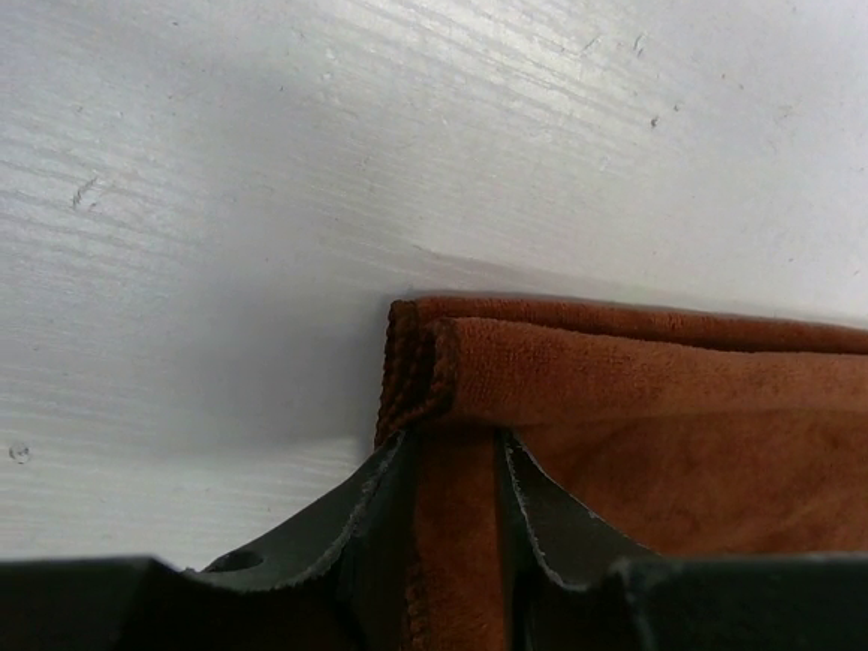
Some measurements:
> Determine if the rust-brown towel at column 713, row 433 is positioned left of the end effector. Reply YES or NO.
NO
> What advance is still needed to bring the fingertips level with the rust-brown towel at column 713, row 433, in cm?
Roughly 2.1 cm.
